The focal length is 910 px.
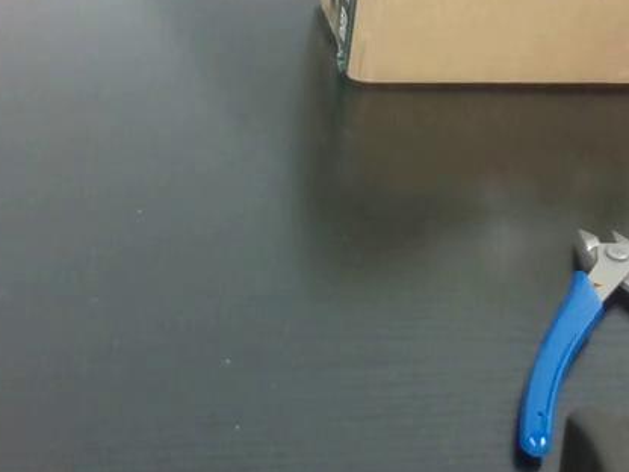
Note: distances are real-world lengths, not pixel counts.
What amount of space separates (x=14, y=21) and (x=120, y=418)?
1.039 ft

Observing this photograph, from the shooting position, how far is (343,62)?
494mm

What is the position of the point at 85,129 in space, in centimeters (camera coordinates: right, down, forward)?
(-10.7, -5.0, 42.7)

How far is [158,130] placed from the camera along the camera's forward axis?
432mm

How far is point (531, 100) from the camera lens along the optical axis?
478 mm

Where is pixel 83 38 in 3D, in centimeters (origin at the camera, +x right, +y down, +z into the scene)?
(-12.7, -10.9, 50.8)

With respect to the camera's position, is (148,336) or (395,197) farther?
(395,197)

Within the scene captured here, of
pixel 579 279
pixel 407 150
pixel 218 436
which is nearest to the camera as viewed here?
pixel 218 436

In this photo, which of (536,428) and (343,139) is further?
(343,139)

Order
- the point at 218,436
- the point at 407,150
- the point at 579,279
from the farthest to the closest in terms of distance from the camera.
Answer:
1. the point at 407,150
2. the point at 579,279
3. the point at 218,436

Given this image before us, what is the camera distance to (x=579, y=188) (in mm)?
412

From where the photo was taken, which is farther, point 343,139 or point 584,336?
point 343,139

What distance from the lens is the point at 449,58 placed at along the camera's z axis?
0.484 m

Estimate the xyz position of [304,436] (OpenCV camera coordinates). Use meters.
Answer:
(-0.003, 0.063, 0.283)

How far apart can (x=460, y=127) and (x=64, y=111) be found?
0.192 meters

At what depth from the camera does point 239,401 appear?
0.963 ft

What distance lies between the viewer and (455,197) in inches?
15.78

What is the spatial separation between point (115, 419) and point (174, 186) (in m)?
0.135

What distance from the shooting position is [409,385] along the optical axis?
30.4cm

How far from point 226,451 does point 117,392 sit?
0.142 ft

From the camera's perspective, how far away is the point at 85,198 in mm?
381

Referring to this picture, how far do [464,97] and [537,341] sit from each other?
0.604 feet

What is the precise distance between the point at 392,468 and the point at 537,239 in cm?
14.1
